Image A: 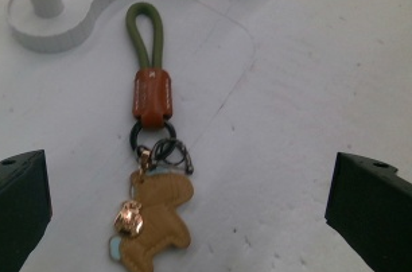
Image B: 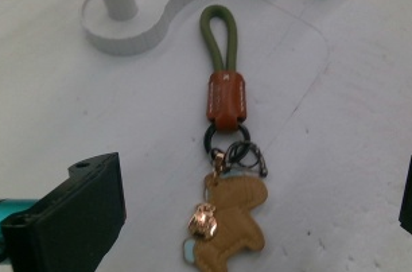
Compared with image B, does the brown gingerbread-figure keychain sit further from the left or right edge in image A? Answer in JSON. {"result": "right"}
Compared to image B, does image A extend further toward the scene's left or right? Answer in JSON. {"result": "right"}
